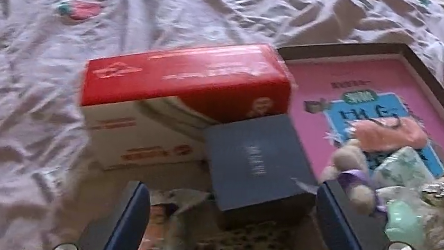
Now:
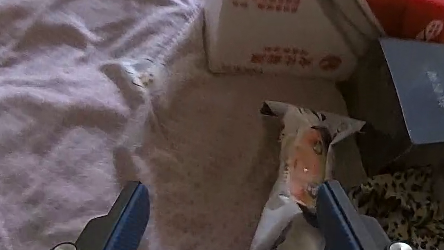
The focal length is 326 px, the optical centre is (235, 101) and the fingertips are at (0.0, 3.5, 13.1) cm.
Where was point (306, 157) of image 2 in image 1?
[149, 226]
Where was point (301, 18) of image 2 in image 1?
[142, 128]
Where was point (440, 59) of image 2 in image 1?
[267, 130]
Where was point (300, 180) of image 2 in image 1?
[146, 243]
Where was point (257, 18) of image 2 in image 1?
[112, 134]
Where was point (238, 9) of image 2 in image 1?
[96, 131]
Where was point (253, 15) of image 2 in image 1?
[107, 132]
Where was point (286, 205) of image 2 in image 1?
out of view
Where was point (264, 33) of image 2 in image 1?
[122, 141]
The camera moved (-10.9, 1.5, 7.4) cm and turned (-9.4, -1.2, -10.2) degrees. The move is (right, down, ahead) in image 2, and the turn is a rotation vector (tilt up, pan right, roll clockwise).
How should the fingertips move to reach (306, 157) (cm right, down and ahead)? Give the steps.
Match in image 1: (149, 226)
Lens distortion: too large to triangulate
Depth ≈ 16.3 cm
Right of the camera ≈ 3.7 cm
Down from the camera ≈ 2.9 cm
Offset = (right, down, depth) - fingertips = (3.7, 2.9, 16.3) - (0.0, 3.5, 13.1) = (3.7, -0.6, 3.2) cm
Between the fingers? no
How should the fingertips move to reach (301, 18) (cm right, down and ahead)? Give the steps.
Match in image 1: (142, 128)
Lens distortion: small
Without the rotation = (142, 128) rotated by (9.4, 1.2, 10.2) degrees = (150, 58)
Shift in x = 150 - 301 = -151 px
Pixels from centre = 150 - 235 = -85 px
Depth = (focal length * move right - pixels from centre * move ahead) / shift = (326 * (-10.9) - (-85) * 7.4) / (-151) = (-3553.4 - (-629)) / (-151) = -2924.4 / (-151) = 19.4 cm
Right of the camera ≈ 4.1 cm
Down from the camera ≈ -5.1 cm
Offset = (right, down, depth) - fingertips = (4.1, -5.1, 19.4) - (0.0, 3.5, 13.1) = (4.1, -8.6, 6.3) cm
Between the fingers? no
